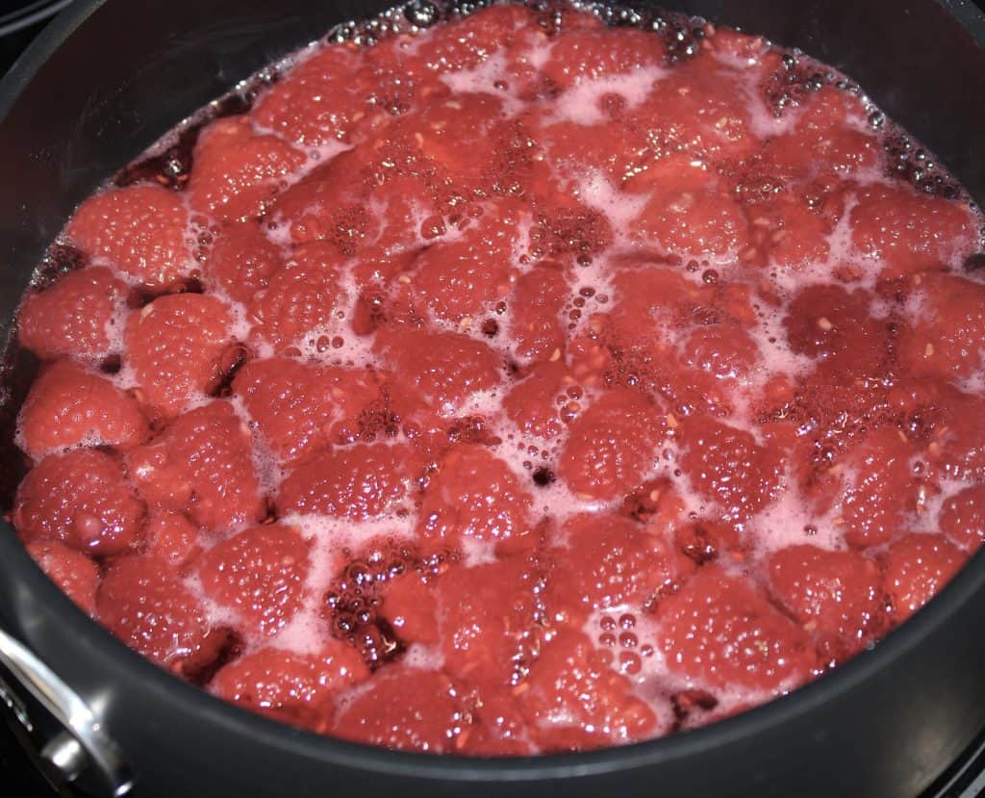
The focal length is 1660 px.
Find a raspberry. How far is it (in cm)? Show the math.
Position in the image: (731, 636)
Edges: (658, 603), (812, 674)
Size in the image = √((812 − 658)² + (674 − 603)²) = 170 px
True size ≈ 2.6 cm
Depth = focal length × true size ÷ size in the image = 1660 × 2.6 ÷ 170 = 25.4 cm
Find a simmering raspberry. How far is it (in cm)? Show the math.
Position in the image: (78, 413)
Edges: (21, 410), (142, 416)
Size in the image = √((142 − 21)² + (416 − 410)²) = 121 px
True size ≈ 2.0 cm
Depth = focal length × true size ÷ size in the image = 1660 × 2.0 ÷ 121 = 27.4 cm
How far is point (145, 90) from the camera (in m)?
0.305
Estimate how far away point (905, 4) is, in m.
0.289
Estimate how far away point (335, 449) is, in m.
0.279
